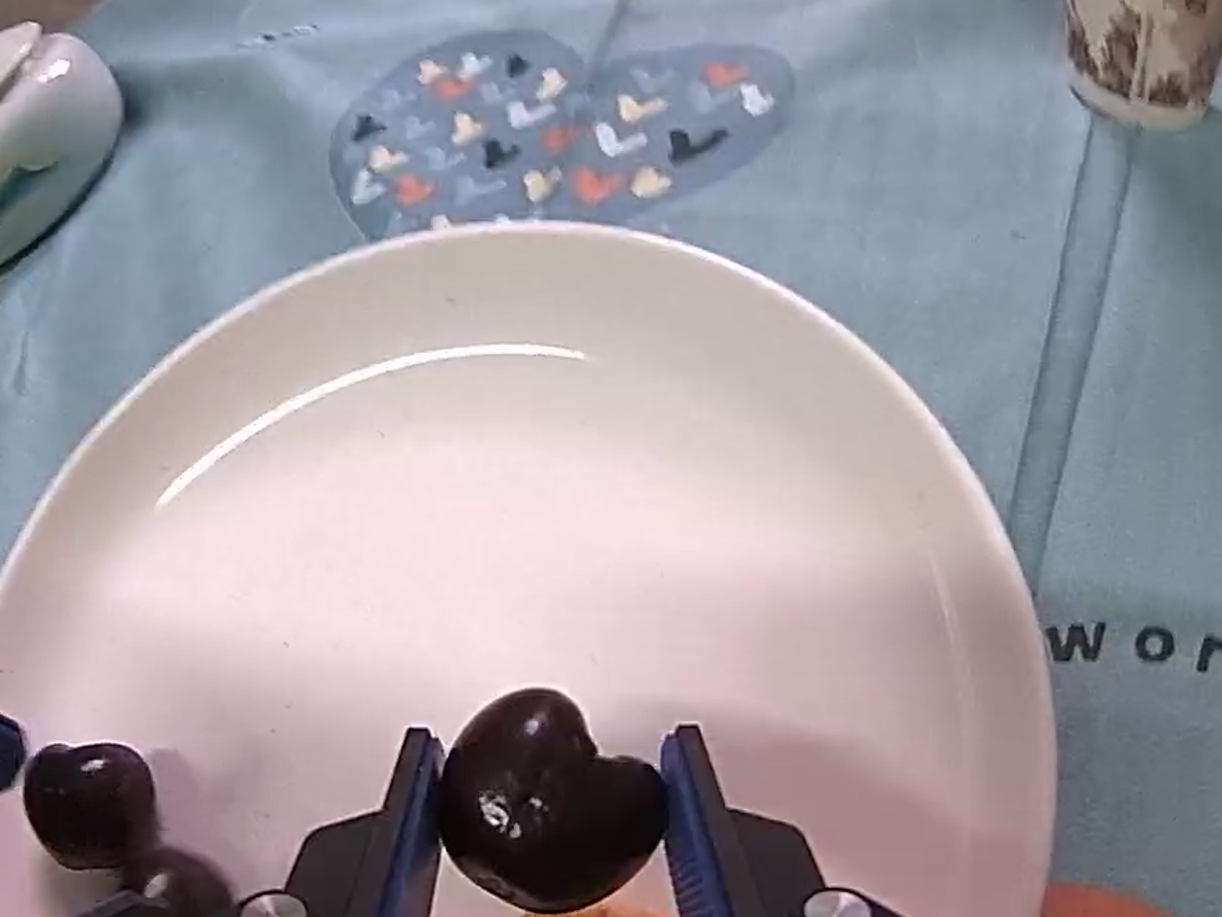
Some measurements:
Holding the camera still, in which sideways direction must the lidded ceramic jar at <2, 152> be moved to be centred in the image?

right

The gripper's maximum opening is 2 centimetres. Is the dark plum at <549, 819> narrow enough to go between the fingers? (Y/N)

N

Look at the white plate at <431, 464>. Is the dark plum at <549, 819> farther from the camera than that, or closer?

closer

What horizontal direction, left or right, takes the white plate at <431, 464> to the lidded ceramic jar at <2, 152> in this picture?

left

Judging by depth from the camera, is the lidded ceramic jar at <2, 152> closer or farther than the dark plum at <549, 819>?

farther

